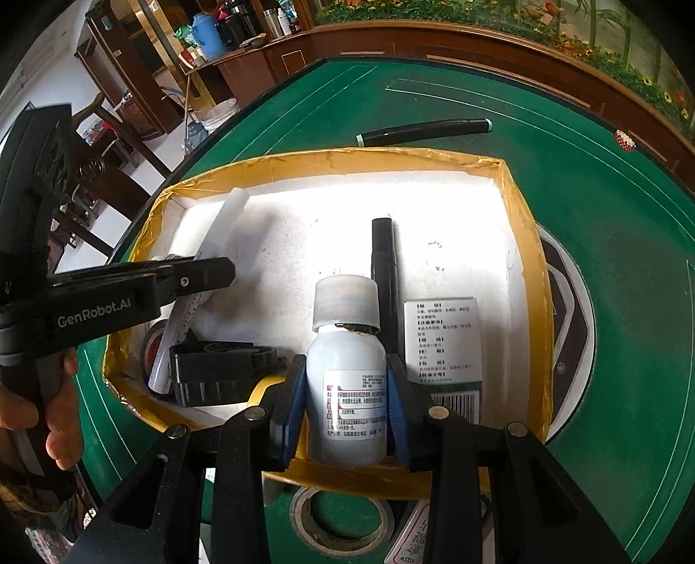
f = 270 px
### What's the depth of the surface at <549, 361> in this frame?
About 8.6 centimetres.

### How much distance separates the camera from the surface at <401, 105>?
About 26.2 centimetres.

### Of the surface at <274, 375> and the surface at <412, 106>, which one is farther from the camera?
The surface at <412, 106>.

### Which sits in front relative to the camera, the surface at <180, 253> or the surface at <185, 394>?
The surface at <185, 394>.

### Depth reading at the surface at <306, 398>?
About 9.8 centimetres.

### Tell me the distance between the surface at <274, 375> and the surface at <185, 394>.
About 5.1 centimetres.

